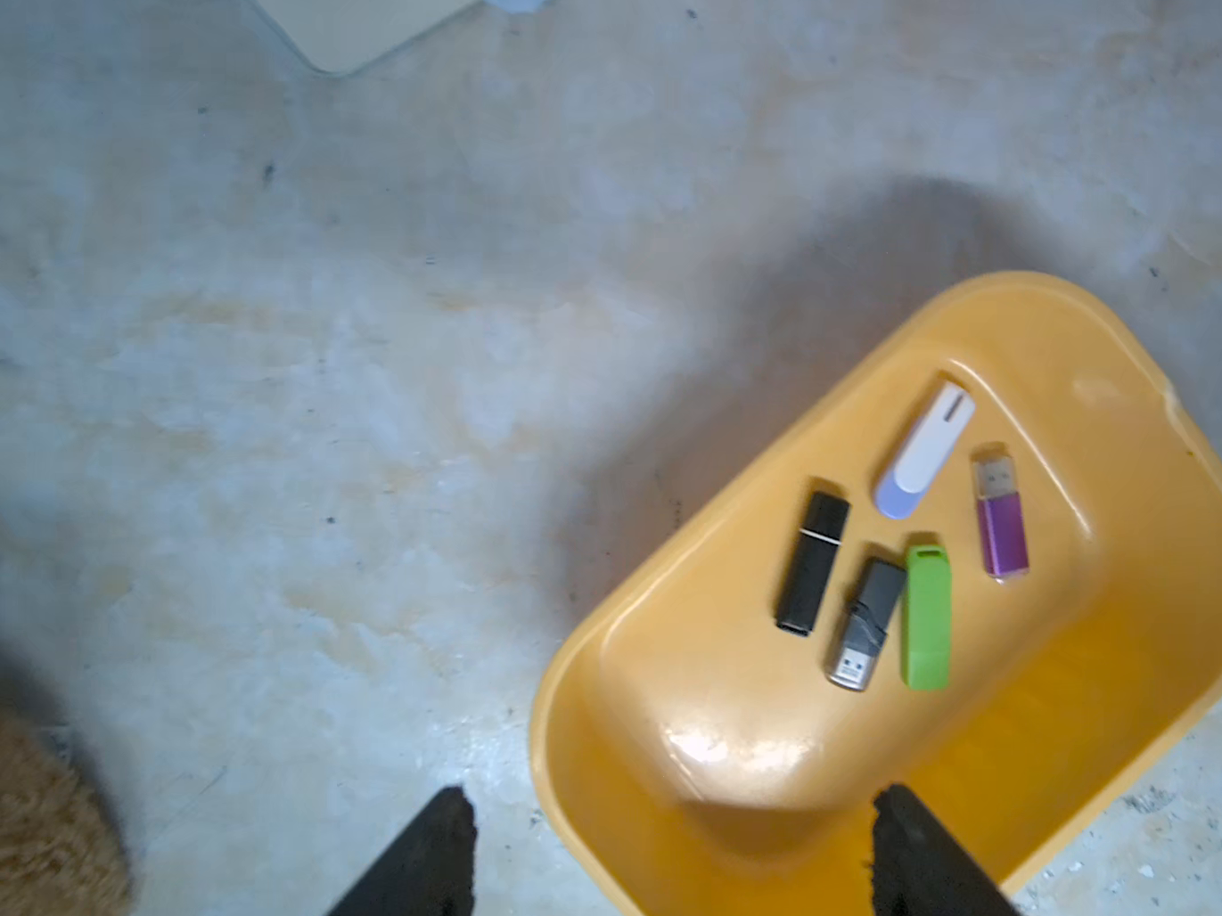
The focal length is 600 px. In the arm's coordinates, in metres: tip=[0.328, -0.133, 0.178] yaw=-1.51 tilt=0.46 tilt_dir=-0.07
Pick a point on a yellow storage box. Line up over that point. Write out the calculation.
Yellow storage box: pixel (1172, 644)
Where the gripper would land: (664, 596)
Error right in the picture ≈ 0.182 m
Error up in the picture ≈ -0.008 m
Picture right, in the arm's axes = (cos(yaw), sin(yaw)) = (cos(-1.51), sin(-1.51)) = (0.061, -0.998)
Picture up, in the arm's axes = (-sin(yaw), cos(yaw)) = (0.998, 0.061)
Move = error right × picture right + error up × picture up = 0.182 × (0.061, -0.998) + (-0.008) × (0.998, 0.061) = (0.003, -0.182) m
Goal = tip + move = (0.328, -0.133) + (0.003, -0.182) = (0.331, -0.315) m
Length of the move = √(0.003² + (-0.182)²) = 0.182 m
Lined up to begin with (within 0.02 m)? 0.182 ≥ 0.02, so no
